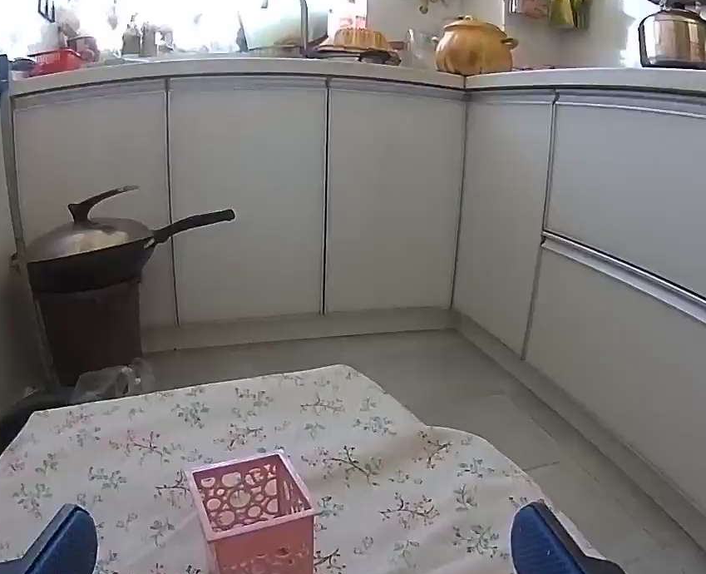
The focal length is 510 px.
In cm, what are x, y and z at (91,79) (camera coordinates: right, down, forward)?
(-61.6, -53.3, 106.5)

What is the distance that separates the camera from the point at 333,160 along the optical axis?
1322mm

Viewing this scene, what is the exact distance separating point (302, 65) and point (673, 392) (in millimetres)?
1101

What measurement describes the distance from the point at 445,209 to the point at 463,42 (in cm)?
49.3

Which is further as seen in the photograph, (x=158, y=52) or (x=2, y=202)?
(x=158, y=52)

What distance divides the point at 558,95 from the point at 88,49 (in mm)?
1496

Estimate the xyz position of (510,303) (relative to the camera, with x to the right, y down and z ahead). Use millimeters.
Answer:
(401, 33, 1271)

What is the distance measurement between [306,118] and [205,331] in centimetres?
63.0

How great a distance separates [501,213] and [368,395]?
31.66 inches

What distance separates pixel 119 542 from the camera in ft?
1.212

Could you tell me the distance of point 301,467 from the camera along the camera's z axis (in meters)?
0.488

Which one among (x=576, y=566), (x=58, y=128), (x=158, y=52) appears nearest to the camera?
(x=576, y=566)

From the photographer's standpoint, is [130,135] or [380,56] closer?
[130,135]

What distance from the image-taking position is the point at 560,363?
3.556ft

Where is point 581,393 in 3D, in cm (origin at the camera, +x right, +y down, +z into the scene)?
(49.8, 21.1, 101.4)

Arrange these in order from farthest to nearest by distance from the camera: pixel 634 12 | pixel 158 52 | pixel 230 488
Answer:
1. pixel 158 52
2. pixel 634 12
3. pixel 230 488

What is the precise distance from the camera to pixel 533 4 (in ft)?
4.930

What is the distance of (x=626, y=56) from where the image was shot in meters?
1.398

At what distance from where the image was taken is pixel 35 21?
1.166 metres

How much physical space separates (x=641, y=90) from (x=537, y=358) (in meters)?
0.668

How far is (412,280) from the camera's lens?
4.934ft

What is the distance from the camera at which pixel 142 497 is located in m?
0.427

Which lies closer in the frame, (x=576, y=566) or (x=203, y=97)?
(x=576, y=566)
